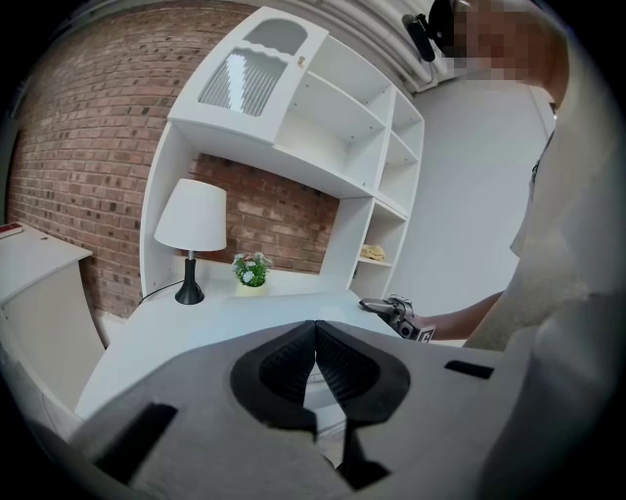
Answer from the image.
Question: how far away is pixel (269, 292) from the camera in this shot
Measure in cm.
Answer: I'd say 61.2 centimeters.

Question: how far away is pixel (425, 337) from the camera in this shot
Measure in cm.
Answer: I'd say 24.3 centimeters.

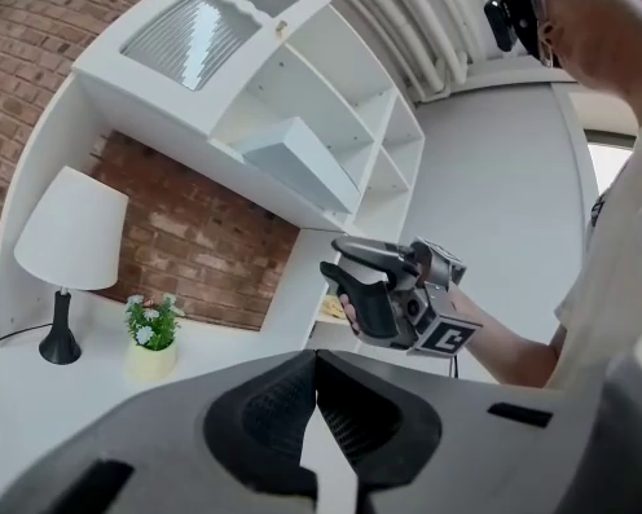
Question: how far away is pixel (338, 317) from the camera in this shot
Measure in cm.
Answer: I'd say 61.6 centimeters.

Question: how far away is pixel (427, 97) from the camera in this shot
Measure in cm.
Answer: I'd say 105.5 centimeters.

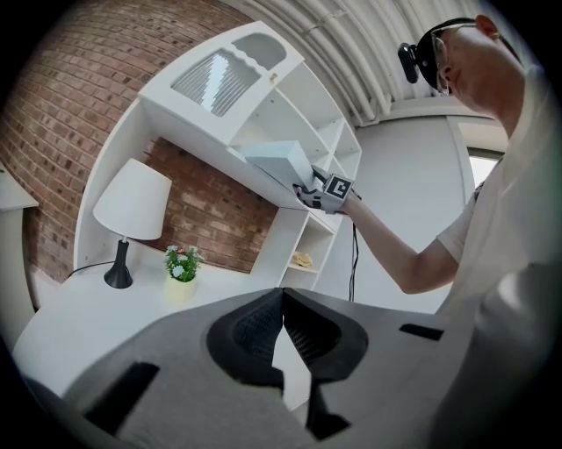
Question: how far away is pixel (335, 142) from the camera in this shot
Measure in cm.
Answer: I'd say 60.8 centimeters.

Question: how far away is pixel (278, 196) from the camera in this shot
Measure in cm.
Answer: I'd say 56.4 centimeters.

